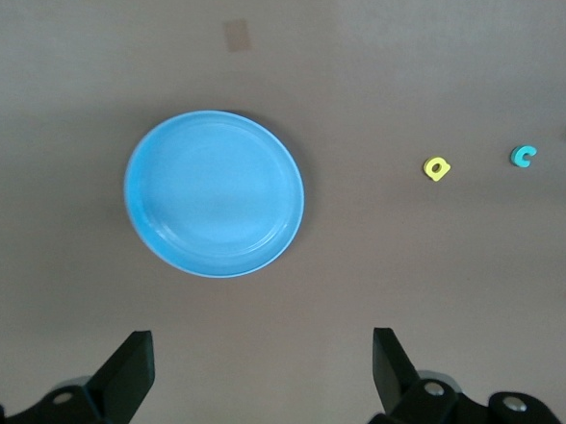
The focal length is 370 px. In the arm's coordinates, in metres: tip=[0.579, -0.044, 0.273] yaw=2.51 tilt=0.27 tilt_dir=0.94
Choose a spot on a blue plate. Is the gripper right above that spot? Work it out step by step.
Blue plate: pixel (215, 194)
Going straight down, the gripper lands at: (278, 169)
Error right in the image ~ -0.075 m
Error up in the image ~ -0.030 m
Image right, in the arm's axes = (cos(yaw), sin(yaw)) = (cos(2.51), sin(2.51)) = (-0.807, 0.590)
Image up, in the arm's axes = (-sin(yaw), cos(yaw)) = (-0.590, -0.807)
Move = error right * image right + error up * image up = -0.075 * (-0.807, 0.590) + (-0.030) * (-0.590, -0.807) = (0.078, -0.020) m
Target = tip + move = (0.579, -0.044) + (0.078, -0.020) = (0.657, -0.064) m
Length of the move = sqrt(0.078**2 + (-0.020)**2) = 0.081 m
Lined up (within 0.02 m)? 0.081 >= 0.02, so no
